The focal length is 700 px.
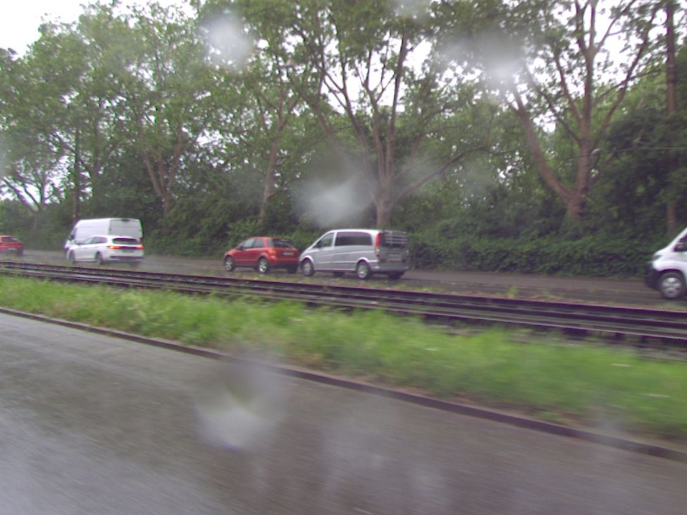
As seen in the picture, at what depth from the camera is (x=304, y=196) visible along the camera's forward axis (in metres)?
43.3

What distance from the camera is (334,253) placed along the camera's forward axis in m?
27.4

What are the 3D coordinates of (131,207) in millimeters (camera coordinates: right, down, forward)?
(-13995, -3353, 49698)

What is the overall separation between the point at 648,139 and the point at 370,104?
23981 mm

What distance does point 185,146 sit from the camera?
49430mm

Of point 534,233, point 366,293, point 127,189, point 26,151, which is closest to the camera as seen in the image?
point 366,293

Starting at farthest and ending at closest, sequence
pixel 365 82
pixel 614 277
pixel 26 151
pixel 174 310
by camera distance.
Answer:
pixel 26 151 > pixel 365 82 > pixel 614 277 > pixel 174 310

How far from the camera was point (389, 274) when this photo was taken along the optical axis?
26.6 meters

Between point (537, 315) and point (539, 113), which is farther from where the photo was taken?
point (539, 113)

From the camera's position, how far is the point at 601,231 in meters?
25.9

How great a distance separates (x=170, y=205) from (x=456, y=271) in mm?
26252

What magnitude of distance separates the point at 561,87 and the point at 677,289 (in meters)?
17.0

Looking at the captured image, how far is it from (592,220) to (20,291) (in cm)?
2195

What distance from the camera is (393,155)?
1365 inches

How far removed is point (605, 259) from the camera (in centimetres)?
2500

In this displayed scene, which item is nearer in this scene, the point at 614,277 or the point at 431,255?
the point at 614,277

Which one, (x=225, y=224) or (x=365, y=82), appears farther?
(x=225, y=224)

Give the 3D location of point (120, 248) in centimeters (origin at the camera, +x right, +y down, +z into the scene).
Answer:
(-986, -44, 3339)

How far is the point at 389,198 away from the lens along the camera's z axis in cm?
3490

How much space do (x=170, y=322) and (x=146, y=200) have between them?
4211 centimetres

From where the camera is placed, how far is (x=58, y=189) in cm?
6998

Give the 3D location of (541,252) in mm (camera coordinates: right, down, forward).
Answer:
(7939, -174, 27216)

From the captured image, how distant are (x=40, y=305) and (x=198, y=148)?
126 ft
